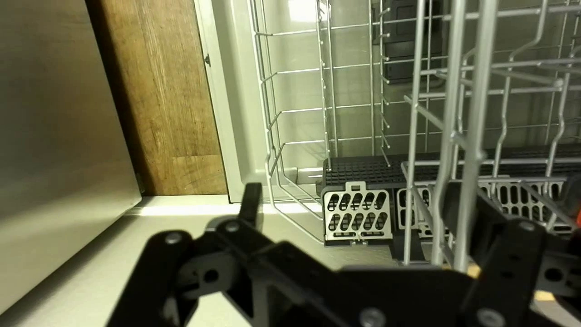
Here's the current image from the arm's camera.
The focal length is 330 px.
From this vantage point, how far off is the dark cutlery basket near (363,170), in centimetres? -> Around 51.4 cm.
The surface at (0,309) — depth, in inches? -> Around 20.8 in.
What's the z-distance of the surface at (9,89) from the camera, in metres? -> Around 0.543 m.
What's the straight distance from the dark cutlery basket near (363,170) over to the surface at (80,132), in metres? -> Around 0.584 m.
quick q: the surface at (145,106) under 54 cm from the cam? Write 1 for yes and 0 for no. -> 0
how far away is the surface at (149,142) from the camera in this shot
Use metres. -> Around 0.886 m.
